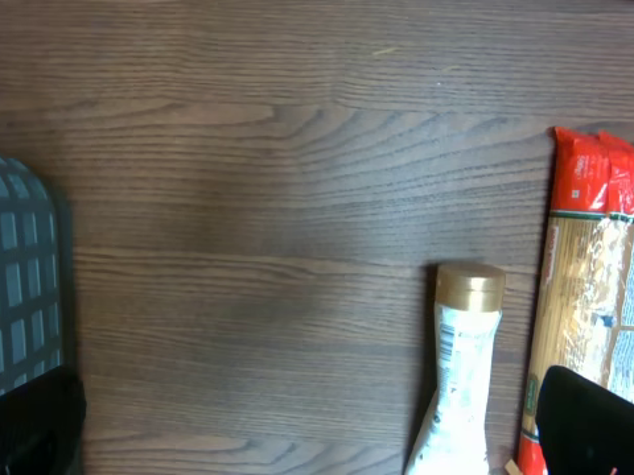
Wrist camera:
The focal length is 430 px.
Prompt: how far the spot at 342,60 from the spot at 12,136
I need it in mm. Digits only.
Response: 290

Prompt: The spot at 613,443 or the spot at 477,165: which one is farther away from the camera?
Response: spot at 477,165

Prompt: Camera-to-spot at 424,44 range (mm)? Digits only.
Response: 350

